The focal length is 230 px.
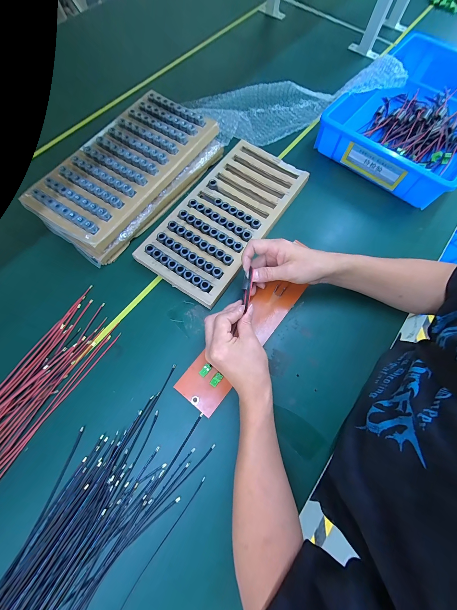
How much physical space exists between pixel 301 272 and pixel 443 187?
13.16 inches

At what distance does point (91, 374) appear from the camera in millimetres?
373

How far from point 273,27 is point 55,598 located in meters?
1.342

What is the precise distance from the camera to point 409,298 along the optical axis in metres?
0.373

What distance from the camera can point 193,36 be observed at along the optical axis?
1.019 meters

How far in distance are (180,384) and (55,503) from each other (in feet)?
0.718

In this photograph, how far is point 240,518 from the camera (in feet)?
0.896

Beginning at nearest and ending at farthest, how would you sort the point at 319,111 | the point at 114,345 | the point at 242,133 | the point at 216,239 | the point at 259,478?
the point at 259,478, the point at 114,345, the point at 216,239, the point at 242,133, the point at 319,111

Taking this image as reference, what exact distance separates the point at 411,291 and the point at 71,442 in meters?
0.561

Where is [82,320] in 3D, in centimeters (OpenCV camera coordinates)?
(-25.1, 2.7, 40.3)

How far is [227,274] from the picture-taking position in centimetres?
41.3

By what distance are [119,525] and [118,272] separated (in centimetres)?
38.0

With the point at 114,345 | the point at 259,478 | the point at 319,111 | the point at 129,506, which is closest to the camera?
the point at 259,478

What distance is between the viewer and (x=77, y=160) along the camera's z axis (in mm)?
432

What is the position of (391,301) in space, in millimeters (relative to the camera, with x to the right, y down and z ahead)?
(274, -6, 391)

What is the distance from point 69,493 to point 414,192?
0.777m

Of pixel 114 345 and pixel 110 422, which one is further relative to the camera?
pixel 114 345

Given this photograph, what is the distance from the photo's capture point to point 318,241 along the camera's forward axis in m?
0.559

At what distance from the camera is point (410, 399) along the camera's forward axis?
9.67 inches

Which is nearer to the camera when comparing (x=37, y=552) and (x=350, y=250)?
(x=37, y=552)

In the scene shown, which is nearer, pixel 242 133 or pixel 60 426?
pixel 60 426

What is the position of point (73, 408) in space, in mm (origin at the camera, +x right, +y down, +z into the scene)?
(-234, 156, 352)

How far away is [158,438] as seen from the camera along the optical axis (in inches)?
13.61
